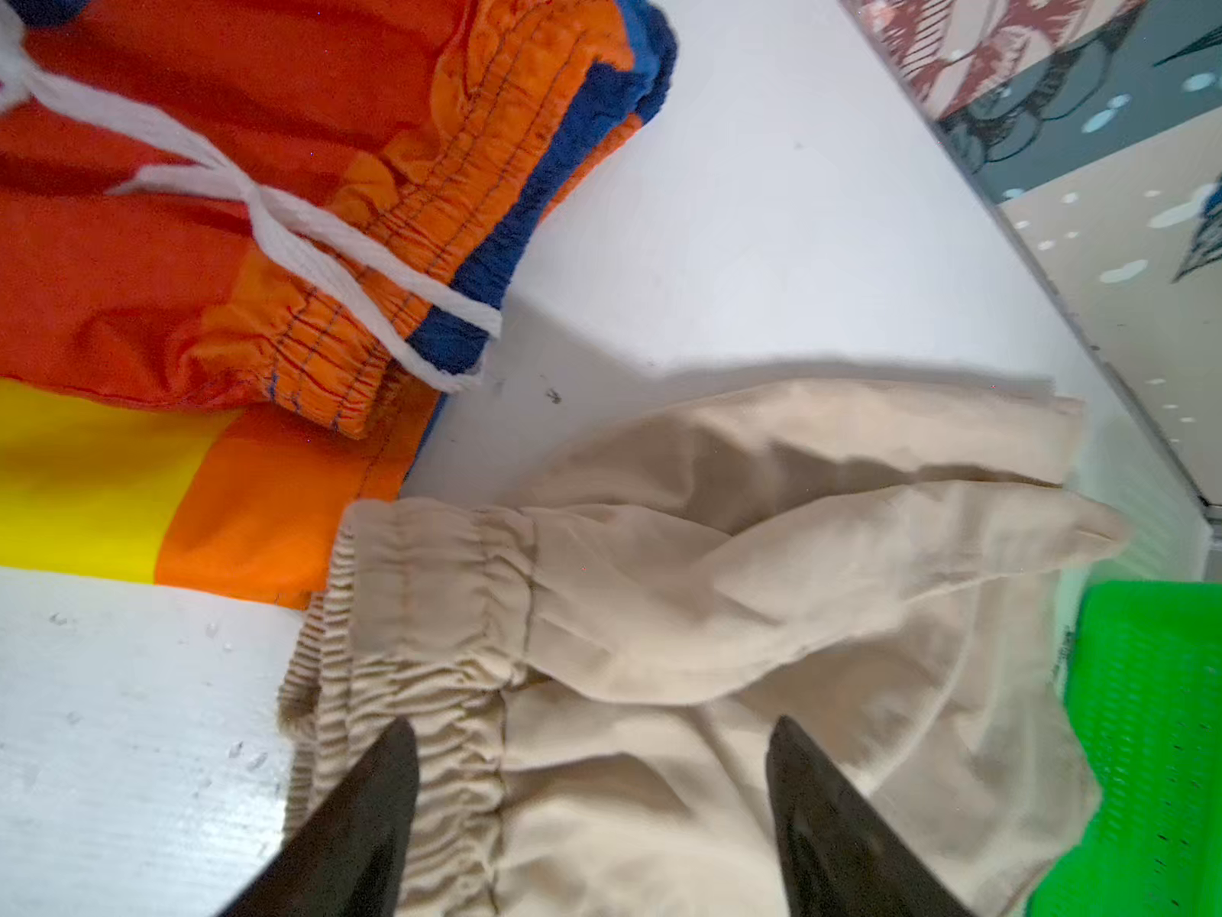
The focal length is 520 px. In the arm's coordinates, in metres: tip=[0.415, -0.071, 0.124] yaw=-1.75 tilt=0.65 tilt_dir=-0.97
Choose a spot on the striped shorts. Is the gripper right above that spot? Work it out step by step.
Striped shorts: at (98, 277)
Spot straight below the gripper: (482, 632)
Offset right in the picture: about -0.080 m
Offset up in the picture: about 0.083 m
Picture right, in the arm's axes = (cos(yaw), sin(yaw)) = (cos(-1.75), sin(-1.75)) = (-0.178, -0.984)
Picture up, in the arm's axes = (-sin(yaw), cos(yaw)) = (0.984, -0.178)
Move = offset right * picture right + offset up * picture up = -0.080 * (-0.178, -0.984) + 0.083 * (0.984, -0.178) = (0.096, 0.064) m
Target = tip + move = (0.415, -0.071) + (0.096, 0.064) = (0.511, -0.007) m
Length of the move = sqrt(0.096^2 + 0.064^2) = 0.115 m
Lined up (within 0.02 m)? 0.115 >= 0.02, so no
